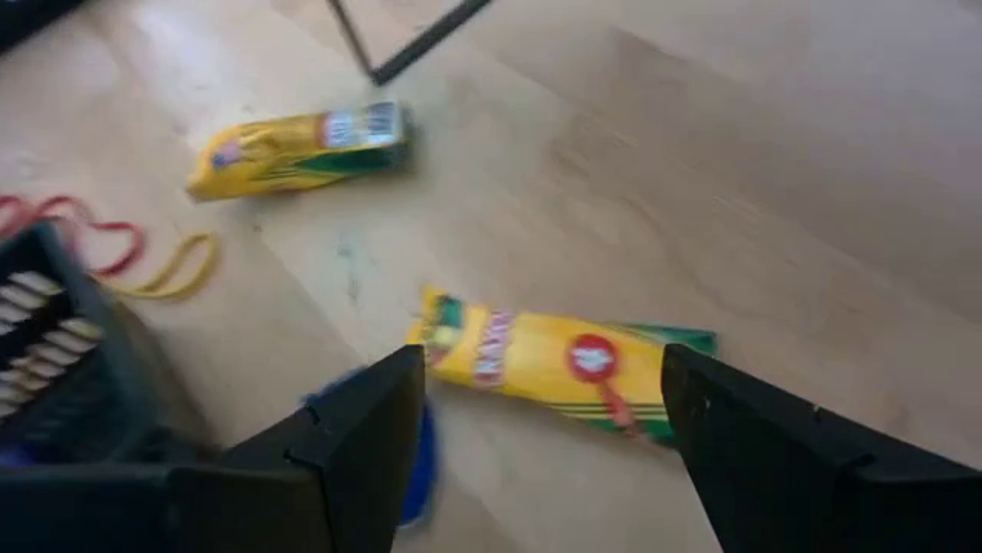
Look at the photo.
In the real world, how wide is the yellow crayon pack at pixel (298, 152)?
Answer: Roughly 31 millimeters.
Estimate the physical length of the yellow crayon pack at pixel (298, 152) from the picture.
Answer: I'd guess 92 millimeters.
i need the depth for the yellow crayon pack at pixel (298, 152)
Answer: Close to 210 millimeters.
